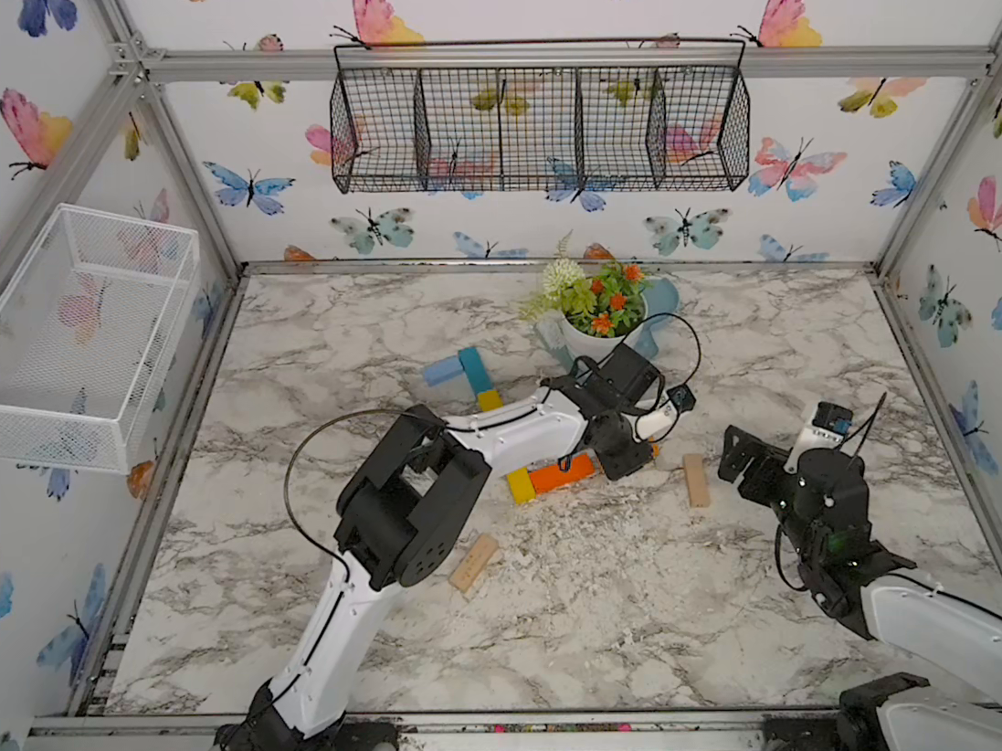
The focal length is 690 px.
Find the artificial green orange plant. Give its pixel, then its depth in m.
(610, 301), 0.984 m
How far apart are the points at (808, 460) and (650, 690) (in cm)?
33.7
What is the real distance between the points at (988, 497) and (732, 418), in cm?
38.6
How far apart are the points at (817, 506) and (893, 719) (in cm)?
19.5
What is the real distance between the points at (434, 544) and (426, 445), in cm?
8.7
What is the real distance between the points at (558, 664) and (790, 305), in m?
0.71
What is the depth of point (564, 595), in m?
0.88
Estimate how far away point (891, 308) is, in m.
1.24
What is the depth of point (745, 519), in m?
0.94
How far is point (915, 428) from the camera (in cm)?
102.8
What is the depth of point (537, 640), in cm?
84.1
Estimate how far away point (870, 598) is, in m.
0.62
